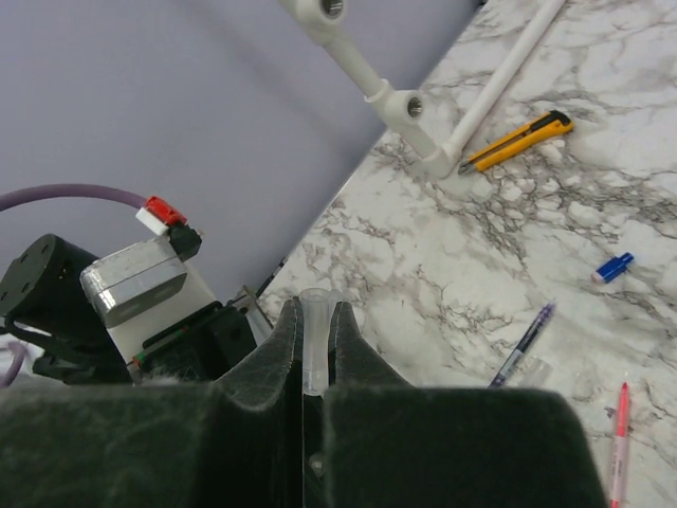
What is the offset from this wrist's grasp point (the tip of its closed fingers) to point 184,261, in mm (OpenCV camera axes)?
(-79, -17, 73)

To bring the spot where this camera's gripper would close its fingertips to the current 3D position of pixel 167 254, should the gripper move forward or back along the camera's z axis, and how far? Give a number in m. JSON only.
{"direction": "forward", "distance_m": 0.052}

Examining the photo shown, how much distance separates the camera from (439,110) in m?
0.67

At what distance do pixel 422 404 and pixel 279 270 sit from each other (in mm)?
757

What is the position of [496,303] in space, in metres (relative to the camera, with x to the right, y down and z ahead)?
(0.173, 0.052, 0.462)

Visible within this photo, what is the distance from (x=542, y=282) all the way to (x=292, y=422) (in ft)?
1.43

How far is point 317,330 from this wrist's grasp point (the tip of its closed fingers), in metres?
0.03

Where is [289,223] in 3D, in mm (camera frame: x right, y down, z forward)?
(-98, -62, 775)

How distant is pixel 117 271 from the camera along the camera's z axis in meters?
0.19

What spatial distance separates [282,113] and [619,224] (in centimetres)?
50.3

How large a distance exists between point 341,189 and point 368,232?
163mm

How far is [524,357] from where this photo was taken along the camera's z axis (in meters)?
0.42

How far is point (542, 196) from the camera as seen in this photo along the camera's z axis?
1.594 feet

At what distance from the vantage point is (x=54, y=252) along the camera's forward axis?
24.6cm

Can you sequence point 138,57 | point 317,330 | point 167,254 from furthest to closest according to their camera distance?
1. point 138,57
2. point 167,254
3. point 317,330

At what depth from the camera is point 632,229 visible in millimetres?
408

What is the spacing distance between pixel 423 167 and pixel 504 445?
0.63 m

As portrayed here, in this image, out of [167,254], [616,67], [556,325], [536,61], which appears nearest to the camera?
[167,254]

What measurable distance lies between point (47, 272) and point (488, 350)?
15.69 inches

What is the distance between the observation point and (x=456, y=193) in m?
0.57

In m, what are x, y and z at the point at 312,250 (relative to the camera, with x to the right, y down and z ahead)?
(-0.050, -0.012, 0.714)

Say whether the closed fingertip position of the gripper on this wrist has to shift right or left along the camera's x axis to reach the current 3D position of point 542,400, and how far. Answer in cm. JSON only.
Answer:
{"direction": "right", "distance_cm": 2.1}

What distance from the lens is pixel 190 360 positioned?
21.8 cm

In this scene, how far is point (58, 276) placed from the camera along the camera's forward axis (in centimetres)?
24.4

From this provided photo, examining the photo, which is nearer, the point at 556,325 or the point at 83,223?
the point at 556,325

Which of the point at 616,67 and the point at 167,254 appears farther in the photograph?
the point at 616,67

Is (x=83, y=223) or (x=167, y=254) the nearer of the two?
(x=167, y=254)
